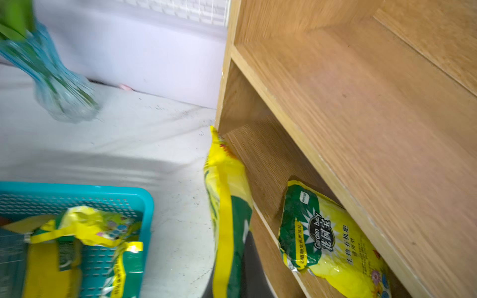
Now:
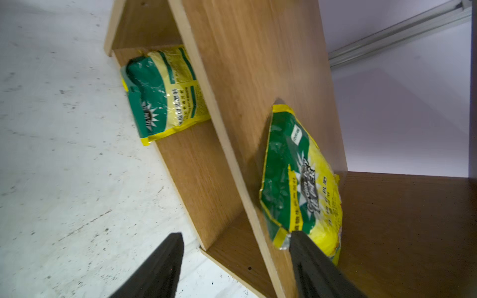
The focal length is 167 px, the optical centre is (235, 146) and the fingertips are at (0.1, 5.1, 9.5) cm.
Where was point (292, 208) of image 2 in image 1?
[297, 244]
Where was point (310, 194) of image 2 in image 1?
[322, 238]
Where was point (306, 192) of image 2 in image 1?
[316, 235]
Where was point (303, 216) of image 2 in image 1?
[308, 249]
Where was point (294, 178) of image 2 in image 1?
[300, 225]
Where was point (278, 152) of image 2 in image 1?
[289, 210]
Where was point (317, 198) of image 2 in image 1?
[333, 241]
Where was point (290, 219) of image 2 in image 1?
[295, 251]
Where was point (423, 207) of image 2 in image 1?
out of view
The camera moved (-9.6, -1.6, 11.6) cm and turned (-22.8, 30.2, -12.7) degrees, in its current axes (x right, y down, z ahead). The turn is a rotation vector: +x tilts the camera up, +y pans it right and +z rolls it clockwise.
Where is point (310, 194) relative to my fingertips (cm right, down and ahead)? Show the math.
Match in image 1: (322, 238)
Lens distortion: small
With the camera's turn undone = (322, 238) rotated by (22.8, -30.2, 12.7) degrees = (212, 163)
Parallax in x = 212 - 310 = -98 px
Pixels from centre = 212 - 235 = -23 px
Depth = (focal length * move right - pixels from centre * move ahead) / parallax = (167 * (-9.6) - (-23) * 11.6) / (-98) = (-1603.2 - (-266.8)) / (-98) = -1336.4 / (-98) = 13.6 cm
Right of the camera: about 6.1 cm
Down from the camera: about 3.7 cm
Offset = (right, down, depth) - fingertips = (6.1, 3.7, 13.6) - (0.1, 5.1, 9.5) = (6.0, -1.4, 4.1) cm
If I closed now, would that point be between the fingertips? no
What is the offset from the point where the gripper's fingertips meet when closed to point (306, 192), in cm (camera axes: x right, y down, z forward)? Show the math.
Match in image 1: (316, 235)
Lens distortion: small
With the camera's turn undone = (316, 235) rotated by (22.8, -30.2, 12.7) degrees = (208, 161)
Parallax in x = 208 - 306 = -98 px
Pixels from centre = 208 - 235 = -27 px
Depth = (focal length * move right - pixels from centre * move ahead) / parallax = (167 * (-9.6) - (-27) * 11.6) / (-98) = (-1603.2 - (-313.2)) / (-98) = -1290 / (-98) = 13.2 cm
Right of the camera: about 5.6 cm
Down from the camera: about 3.4 cm
Offset = (right, down, depth) - fingertips = (5.6, 3.4, 13.2) - (0.1, 5.1, 9.5) = (5.5, -1.7, 3.7) cm
If I closed now, would that point be between the fingertips? no
